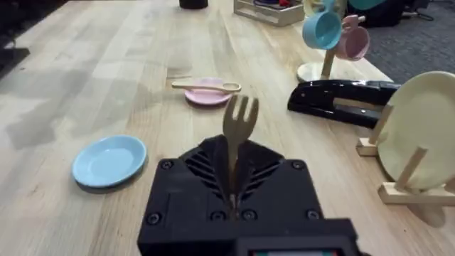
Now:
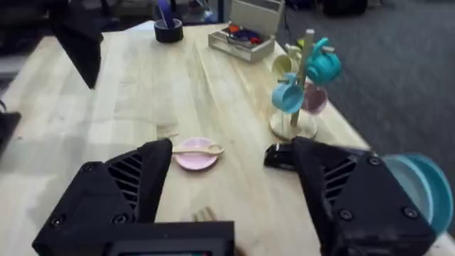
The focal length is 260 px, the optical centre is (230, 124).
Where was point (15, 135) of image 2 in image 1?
[19, 66]
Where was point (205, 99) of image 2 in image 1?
[225, 51]
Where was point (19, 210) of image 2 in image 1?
[2, 127]
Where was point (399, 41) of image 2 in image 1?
[437, 53]
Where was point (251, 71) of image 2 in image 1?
[278, 32]
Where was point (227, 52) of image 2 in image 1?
[253, 17]
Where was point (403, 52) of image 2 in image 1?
[442, 64]
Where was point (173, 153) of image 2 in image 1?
[182, 88]
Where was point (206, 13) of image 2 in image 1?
hidden
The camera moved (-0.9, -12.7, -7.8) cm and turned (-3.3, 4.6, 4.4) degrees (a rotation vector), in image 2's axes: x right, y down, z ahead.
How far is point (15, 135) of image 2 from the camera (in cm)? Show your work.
In image 1: (19, 66)
Lens distortion: small
Without the rotation = (19, 66) rotated by (3.3, -4.6, -4.4) degrees = (-26, 64)
Parallax in y = 64 − 135 = -71 px
Pixels from centre = 64 − 124 = -60 px
Depth = (focal length × move down − pixels from centre × move ahead) ÷ parallax = (260 × (-12.7) − (-60) × (-7.8)) ÷ (-71) = (-3302 − 468) ÷ (-71) = -3770 ÷ (-71) = 53.1 cm
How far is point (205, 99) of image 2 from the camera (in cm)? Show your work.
In image 1: (225, 51)
Lens distortion: small
Without the rotation = (225, 51) rotated by (3.3, -4.6, -4.4) degrees = (197, 36)
Parallax in y = 36 − 99 = -63 px
Pixels from centre = 36 − 124 = -88 px
Depth = (focal length × move down − pixels from centre × move ahead) ÷ parallax = (260 × (-12.7) − (-88) × (-7.8)) ÷ (-63) = (-3302 − 686.4) ÷ (-63) = -3988.4 ÷ (-63) = 63.3 cm
